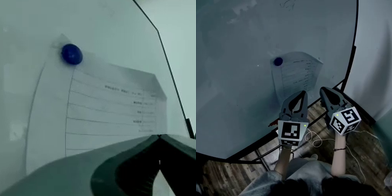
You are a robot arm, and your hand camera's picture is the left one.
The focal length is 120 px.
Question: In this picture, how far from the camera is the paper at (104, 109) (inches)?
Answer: About 6.9 inches.

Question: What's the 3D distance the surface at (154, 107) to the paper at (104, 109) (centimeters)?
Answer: About 10.3 centimeters.

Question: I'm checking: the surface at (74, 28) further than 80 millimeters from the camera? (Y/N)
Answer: Y.

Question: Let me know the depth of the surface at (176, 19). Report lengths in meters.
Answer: About 0.887 meters.

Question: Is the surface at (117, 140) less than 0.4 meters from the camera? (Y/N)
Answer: Y.

